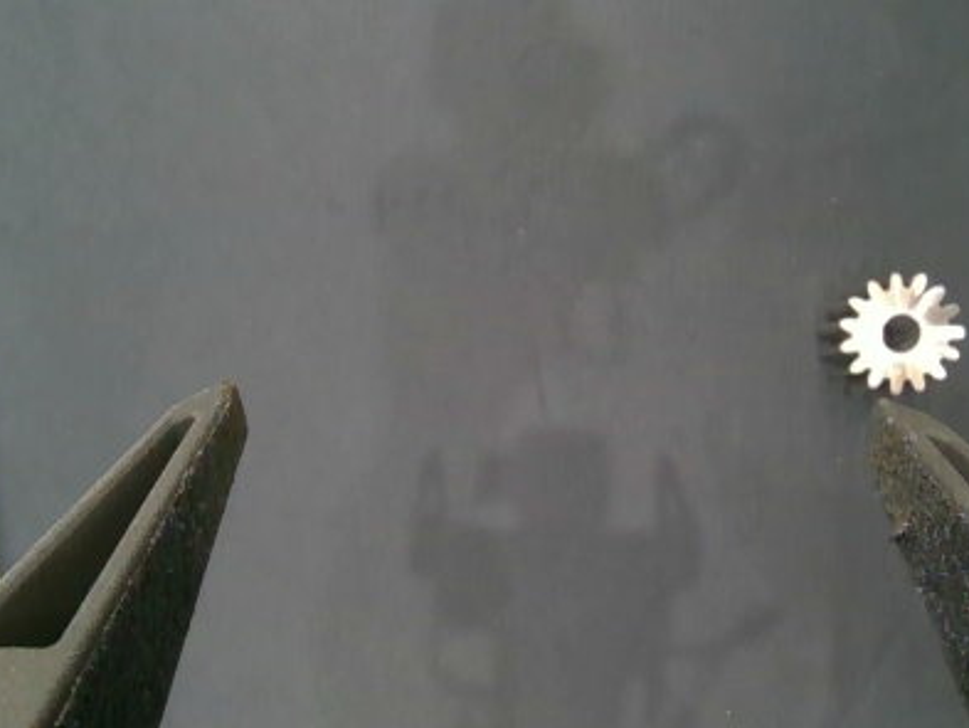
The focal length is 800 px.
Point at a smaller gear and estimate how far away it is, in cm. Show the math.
Pixel: (901, 336)
Edge pixels: (844, 334), (962, 334)
Apparent size = 962 - 844 = 118 px
Actual size ≈ 4.7 cm
Depth = focal length · actual size / apparent size = 800 · 4.7 / 118 = 31.9 cm
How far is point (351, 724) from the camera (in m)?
0.394
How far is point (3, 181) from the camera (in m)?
0.394
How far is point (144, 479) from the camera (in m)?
0.102
